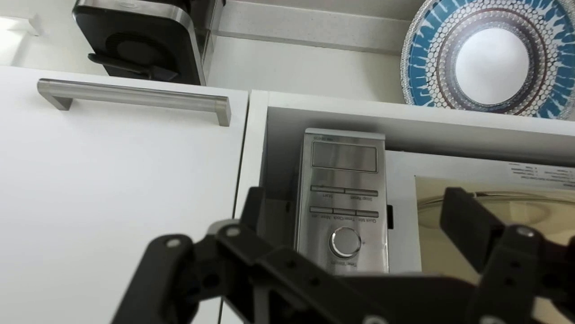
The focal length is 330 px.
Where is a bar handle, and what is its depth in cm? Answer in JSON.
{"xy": [135, 96], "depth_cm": 30.6}
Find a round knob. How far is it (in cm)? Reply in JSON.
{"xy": [345, 242], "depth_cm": 30.5}
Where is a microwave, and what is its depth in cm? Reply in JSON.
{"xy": [402, 233], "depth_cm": 34.7}
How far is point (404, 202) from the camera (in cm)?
36.1
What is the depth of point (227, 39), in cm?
82.2
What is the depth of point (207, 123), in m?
0.337
